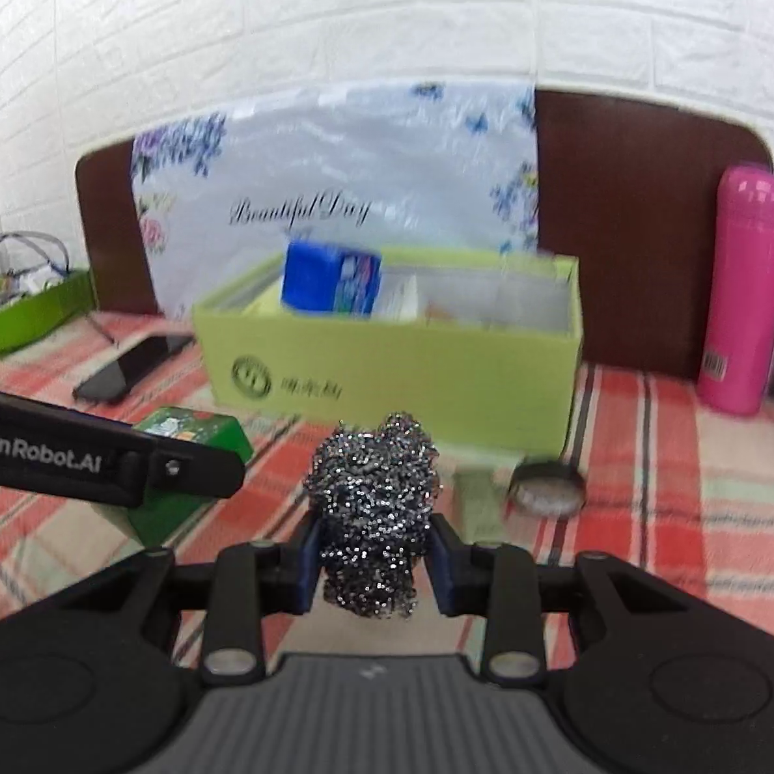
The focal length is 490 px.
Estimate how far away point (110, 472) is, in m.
0.10
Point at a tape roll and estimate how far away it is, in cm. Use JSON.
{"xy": [546, 489], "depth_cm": 25.8}
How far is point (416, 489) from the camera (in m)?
0.14
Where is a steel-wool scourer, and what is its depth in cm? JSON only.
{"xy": [370, 505], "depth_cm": 13.8}
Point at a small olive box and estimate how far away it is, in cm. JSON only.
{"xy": [478, 505], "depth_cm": 25.0}
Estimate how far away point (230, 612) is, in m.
0.07
